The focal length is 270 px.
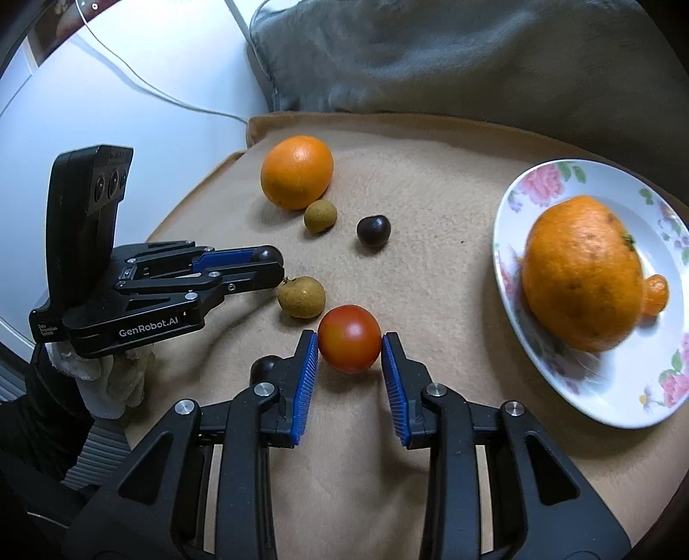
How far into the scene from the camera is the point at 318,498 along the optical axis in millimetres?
98

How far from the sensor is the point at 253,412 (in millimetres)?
66

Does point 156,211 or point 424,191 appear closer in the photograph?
point 424,191

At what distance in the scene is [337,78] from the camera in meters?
0.266

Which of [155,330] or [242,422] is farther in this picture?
[155,330]

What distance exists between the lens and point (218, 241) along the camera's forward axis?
25.7 cm

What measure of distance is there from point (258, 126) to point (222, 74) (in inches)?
4.51

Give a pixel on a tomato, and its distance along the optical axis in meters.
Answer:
(350, 338), 0.115 meters

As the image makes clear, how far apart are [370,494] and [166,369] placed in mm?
189

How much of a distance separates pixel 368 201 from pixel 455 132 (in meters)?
0.120

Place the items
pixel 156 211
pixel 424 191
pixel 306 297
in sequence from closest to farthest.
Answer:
pixel 306 297, pixel 424 191, pixel 156 211

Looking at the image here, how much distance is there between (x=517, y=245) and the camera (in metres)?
0.122

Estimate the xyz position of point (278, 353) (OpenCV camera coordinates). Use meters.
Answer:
(-0.043, 0.052, 0.159)

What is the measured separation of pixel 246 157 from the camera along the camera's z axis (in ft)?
1.193

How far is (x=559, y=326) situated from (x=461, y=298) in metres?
0.067

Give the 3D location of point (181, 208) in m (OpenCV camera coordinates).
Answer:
(-0.255, -0.098, 0.346)

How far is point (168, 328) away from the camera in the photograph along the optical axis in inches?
4.13

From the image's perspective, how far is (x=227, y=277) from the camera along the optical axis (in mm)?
151
